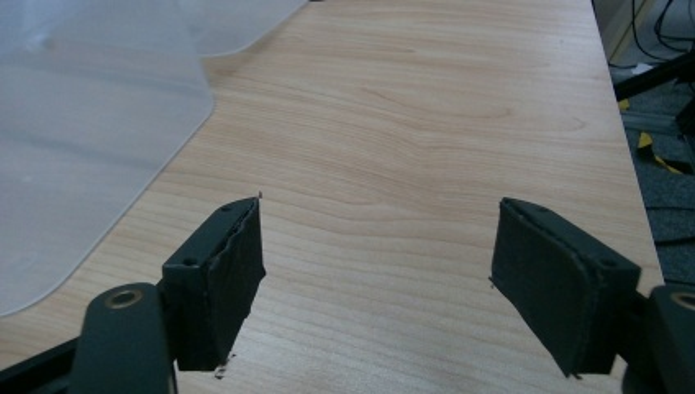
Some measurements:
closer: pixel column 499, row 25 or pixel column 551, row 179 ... Pixel column 551, row 179.
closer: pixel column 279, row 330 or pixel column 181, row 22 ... Pixel column 279, row 330.
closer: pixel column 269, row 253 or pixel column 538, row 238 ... Pixel column 538, row 238.
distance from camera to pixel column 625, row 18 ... 42 inches.
